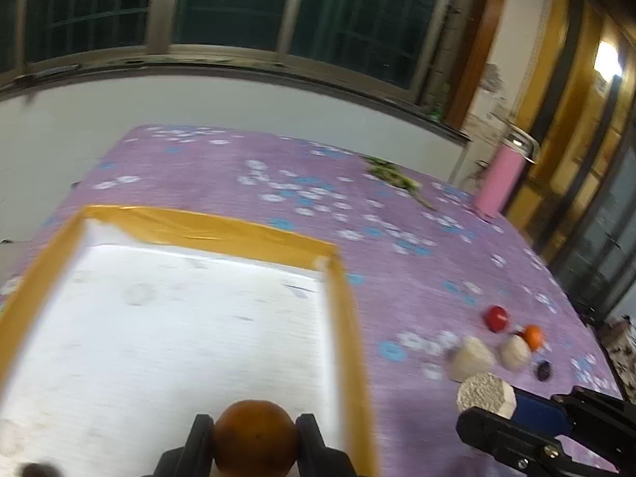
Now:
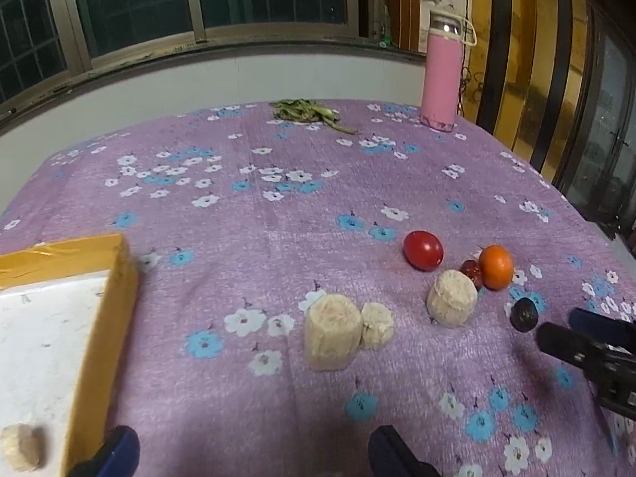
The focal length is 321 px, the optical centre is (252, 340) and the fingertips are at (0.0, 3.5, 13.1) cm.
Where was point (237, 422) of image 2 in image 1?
[425, 406]
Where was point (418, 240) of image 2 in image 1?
[496, 312]
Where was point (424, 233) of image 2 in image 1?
[500, 308]
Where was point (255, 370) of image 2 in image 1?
[427, 374]
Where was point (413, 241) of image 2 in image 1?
[493, 312]
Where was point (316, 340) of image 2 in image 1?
[470, 363]
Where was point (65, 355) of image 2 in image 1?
[272, 334]
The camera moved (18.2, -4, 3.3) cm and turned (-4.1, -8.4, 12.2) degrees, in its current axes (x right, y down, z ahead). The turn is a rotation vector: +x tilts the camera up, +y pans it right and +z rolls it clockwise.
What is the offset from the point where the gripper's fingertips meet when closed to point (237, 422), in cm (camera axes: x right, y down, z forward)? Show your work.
Match in image 1: (425, 406)
Lens distortion: too large to triangulate
Estimated depth ≈ 16.9 cm
Right of the camera = (x − centre x) × depth / focal length = (237 − 252) × 16.9 / 321 = -0.8 cm
Down from the camera = (y − centre y) × depth / focal length = (422 − 340) × 16.9 / 321 = 4.3 cm
Offset = (right, down, depth) − fingertips = (-0.8, 4.3, 16.9) − (0.0, 3.5, 13.1) = (-0.8, 0.8, 3.8) cm
Between the fingers? no
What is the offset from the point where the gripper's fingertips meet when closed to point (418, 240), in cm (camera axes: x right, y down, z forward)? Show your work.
Match in image 1: (496, 312)
Lens distortion: too large to triangulate
Estimated depth ≈ 20.3 cm
Right of the camera ≈ 12.1 cm
Down from the camera ≈ -7.3 cm
Offset = (right, down, depth) − fingertips = (12.1, -7.3, 20.3) − (0.0, 3.5, 13.1) = (12.1, -10.8, 7.2) cm
Between the fingers? no
